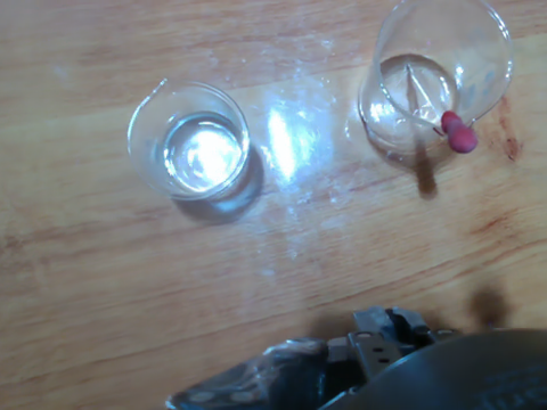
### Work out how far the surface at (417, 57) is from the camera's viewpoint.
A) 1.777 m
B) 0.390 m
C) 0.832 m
B) 0.390 m

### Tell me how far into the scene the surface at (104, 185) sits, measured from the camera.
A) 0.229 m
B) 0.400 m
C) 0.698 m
B) 0.400 m

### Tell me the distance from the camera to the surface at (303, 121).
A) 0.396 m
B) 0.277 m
A) 0.396 m

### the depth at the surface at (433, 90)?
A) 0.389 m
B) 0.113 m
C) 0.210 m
A) 0.389 m

